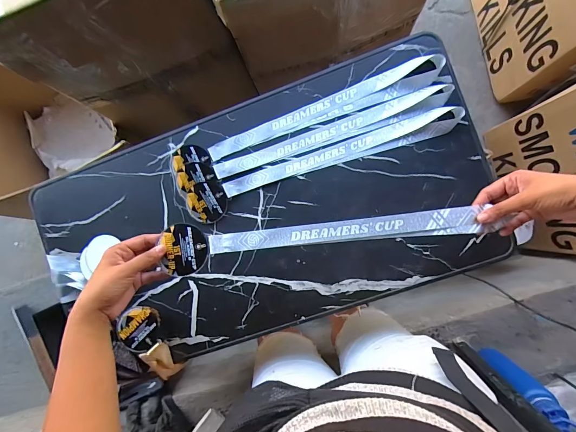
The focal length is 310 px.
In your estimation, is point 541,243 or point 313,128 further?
point 541,243

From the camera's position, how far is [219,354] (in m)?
1.101

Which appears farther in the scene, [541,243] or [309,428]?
[541,243]

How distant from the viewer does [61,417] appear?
1.020ft

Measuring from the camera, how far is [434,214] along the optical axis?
1.407 ft

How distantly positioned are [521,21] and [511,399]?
1.068 metres

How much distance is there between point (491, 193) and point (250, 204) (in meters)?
0.366

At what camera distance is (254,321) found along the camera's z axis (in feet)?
1.803

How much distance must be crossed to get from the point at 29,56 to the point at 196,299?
20.55 inches

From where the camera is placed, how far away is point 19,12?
0.481 metres

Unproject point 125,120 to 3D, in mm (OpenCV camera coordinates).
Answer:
(-437, -255, 834)

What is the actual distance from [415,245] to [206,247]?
1.106ft

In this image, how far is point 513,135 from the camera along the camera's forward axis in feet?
3.311

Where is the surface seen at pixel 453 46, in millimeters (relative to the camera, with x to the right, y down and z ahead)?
(640, -656, 1210)

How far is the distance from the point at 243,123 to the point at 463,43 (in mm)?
1115

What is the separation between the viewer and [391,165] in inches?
20.48

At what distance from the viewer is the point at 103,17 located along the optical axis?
52.6 centimetres

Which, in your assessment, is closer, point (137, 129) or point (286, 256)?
point (286, 256)

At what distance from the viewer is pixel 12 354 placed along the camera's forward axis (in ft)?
4.095

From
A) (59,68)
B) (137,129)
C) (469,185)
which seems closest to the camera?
(469,185)

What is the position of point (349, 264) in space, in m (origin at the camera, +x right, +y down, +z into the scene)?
(0.104, 0.082, 0.528)

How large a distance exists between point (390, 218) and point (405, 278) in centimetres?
14.4

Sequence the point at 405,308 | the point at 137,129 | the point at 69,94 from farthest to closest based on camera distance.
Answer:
the point at 405,308 > the point at 137,129 > the point at 69,94
